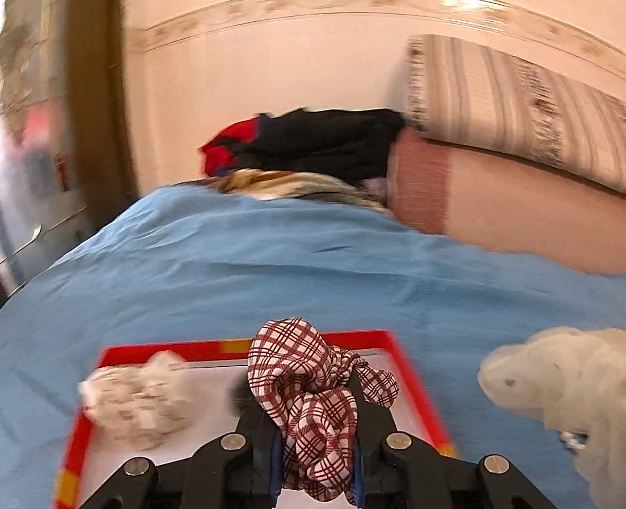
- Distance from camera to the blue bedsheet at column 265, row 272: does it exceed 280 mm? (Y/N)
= Y
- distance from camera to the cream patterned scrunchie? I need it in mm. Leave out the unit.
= 177
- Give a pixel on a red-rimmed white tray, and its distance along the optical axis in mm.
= column 73, row 449, 147 mm
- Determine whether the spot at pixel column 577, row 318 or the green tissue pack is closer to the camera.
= no green tissue pack in view
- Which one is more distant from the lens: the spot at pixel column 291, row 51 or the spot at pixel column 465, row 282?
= spot at pixel column 291, row 51
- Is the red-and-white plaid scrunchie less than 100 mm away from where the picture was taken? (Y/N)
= Y
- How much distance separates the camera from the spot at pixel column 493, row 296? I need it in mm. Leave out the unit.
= 358
